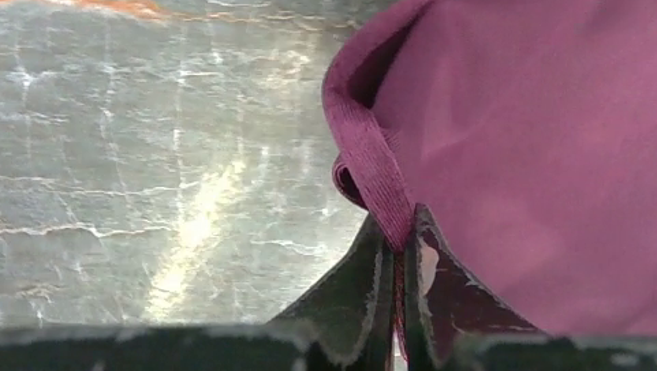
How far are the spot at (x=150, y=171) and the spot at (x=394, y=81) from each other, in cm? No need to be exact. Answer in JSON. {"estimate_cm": 8}
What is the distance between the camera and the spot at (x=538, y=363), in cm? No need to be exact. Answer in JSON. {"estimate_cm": 3}
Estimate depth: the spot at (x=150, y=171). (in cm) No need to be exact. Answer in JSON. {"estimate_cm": 19}
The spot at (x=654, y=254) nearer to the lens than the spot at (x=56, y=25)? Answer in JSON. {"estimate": false}
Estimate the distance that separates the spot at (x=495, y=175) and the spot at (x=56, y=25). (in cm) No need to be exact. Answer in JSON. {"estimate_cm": 14}
